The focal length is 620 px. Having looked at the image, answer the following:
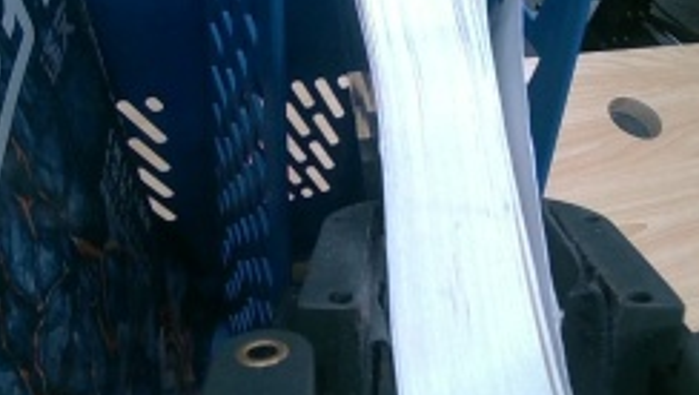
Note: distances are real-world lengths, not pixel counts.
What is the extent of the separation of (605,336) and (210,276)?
0.965ft

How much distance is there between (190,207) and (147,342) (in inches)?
3.30

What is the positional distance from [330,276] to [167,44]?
178 mm

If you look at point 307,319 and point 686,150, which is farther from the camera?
point 686,150

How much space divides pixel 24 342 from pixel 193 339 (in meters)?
0.181

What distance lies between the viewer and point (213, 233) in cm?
32.2

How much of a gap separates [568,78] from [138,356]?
6.97 inches

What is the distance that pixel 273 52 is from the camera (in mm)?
137

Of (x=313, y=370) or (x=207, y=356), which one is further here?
(x=207, y=356)

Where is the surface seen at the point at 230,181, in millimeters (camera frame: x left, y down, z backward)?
(44, -6, -239)

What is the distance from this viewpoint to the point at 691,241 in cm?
43.9

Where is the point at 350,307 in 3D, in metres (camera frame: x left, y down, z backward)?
(0.000, 0.014, -0.076)

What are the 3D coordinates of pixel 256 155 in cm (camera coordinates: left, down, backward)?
(2.6, -1.2, -18.0)

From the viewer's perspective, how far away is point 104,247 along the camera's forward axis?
207mm

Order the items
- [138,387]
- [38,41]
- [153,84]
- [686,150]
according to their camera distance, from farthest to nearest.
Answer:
[686,150] → [153,84] → [138,387] → [38,41]

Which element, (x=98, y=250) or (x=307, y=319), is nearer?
(x=307, y=319)

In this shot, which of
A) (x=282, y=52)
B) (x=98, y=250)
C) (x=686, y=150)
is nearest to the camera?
(x=282, y=52)

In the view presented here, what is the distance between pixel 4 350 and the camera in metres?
0.128

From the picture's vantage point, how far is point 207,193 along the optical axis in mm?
303

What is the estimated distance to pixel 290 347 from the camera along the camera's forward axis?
72 millimetres

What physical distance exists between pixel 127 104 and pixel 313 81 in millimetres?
77

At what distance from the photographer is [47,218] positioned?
161 mm

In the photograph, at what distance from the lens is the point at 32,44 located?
0.539 feet
